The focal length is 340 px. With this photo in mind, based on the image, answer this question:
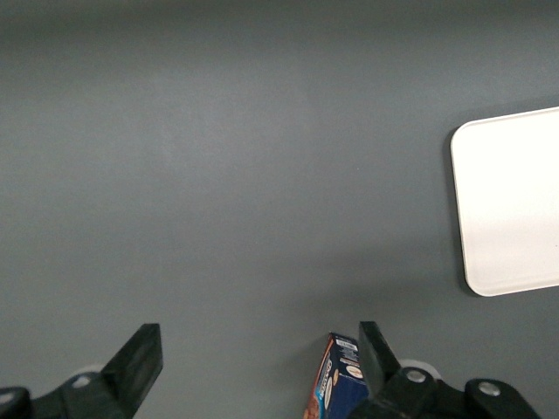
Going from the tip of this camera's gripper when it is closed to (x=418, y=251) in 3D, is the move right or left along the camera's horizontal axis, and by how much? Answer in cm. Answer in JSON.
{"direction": "right", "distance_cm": 19.0}

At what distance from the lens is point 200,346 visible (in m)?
0.453

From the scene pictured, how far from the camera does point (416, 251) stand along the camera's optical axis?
1.442 feet

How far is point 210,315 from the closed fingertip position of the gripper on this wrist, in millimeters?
309

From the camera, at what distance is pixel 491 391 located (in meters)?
0.092

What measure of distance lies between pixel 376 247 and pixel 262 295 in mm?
161

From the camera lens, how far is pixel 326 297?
446 mm

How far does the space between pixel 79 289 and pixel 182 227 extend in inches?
6.40

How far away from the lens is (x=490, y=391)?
0.304 feet

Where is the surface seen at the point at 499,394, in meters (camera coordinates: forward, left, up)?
(0.091, -0.059, -0.049)

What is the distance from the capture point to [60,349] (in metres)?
0.448

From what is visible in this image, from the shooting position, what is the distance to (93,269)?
438mm

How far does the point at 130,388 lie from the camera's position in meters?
0.119

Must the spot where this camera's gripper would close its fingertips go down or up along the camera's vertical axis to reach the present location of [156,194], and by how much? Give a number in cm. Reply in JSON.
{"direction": "up", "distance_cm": 7.7}

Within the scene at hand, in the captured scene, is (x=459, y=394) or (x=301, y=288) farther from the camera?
(x=301, y=288)

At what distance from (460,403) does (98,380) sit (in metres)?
0.109

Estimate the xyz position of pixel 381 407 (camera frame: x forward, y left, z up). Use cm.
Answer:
(8.3, -2.5, -4.8)

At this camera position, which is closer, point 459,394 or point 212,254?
point 459,394

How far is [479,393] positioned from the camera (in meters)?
0.093

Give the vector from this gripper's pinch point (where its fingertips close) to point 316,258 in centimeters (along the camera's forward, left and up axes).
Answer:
(27.5, -5.7, -0.5)

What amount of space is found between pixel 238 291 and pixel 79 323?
0.706 ft

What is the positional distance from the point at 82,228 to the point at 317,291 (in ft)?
1.027

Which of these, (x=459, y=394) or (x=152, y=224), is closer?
(x=459, y=394)

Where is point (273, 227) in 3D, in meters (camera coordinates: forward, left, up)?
(0.428, 0.010, -0.017)

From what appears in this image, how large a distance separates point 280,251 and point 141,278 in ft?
0.609
